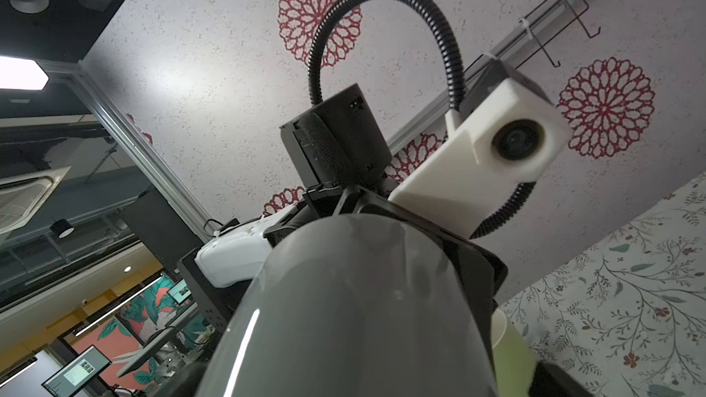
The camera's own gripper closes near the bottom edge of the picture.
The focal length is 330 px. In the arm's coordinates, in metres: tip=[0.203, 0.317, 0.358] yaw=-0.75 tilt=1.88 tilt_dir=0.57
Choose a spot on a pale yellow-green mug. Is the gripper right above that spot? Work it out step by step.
Pale yellow-green mug: pixel (515, 361)
Going straight down, the gripper lands: below the picture
Error right in the picture ~ 0.039 m
Error up in the picture ~ 0.330 m
Picture right, in the arm's axes = (cos(yaw), sin(yaw)) = (cos(-0.75), sin(-0.75)) = (0.732, -0.682)
Picture up, in the arm's axes = (-sin(yaw), cos(yaw)) = (0.682, 0.732)
Move = error right * picture right + error up * picture up = 0.039 * (0.732, -0.682) + 0.330 * (0.682, 0.732) = (0.254, 0.215) m
Goal = tip + move = (0.203, 0.317) + (0.254, 0.215) = (0.457, 0.532) m
Distance to move = sqrt(0.254**2 + 0.215**2) = 0.333 m
Lined up (within 0.02 m)? 0.333 >= 0.02, so no
